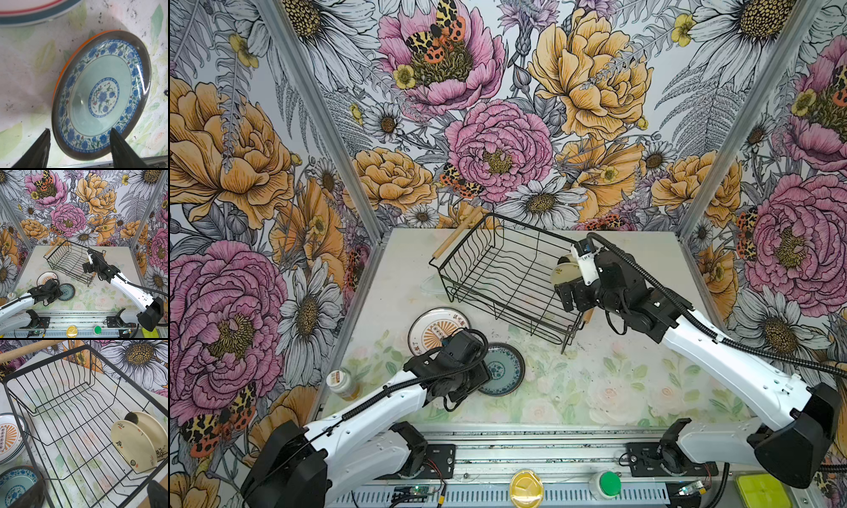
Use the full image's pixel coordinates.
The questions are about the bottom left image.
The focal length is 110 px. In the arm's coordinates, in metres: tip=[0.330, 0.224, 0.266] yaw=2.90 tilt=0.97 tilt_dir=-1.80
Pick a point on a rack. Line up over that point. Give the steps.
Rack: at (35, 346)
Spot straight below the gripper: (96, 487)
Error right in the picture ≈ -0.177 m
Error up in the picture ≈ 0.347 m
Picture right, in the arm's axes = (cos(yaw), sin(yaw)) = (cos(2.90), sin(2.90)) = (-0.971, 0.239)
Picture up, in the arm's axes = (-sin(yaw), cos(yaw)) = (-0.239, -0.971)
Move = error right * picture right + error up * picture up = -0.177 * (-0.971, 0.239) + 0.347 * (-0.239, -0.971) = (0.089, -0.379) m
Goal = tip + move = (0.330, 0.224) + (0.089, -0.379) = (0.419, -0.155) m
Length of the move = sqrt(0.089^2 + (-0.379)^2) = 0.389 m
Lined up already (within 0.02 m)? 0.389 >= 0.02, so no
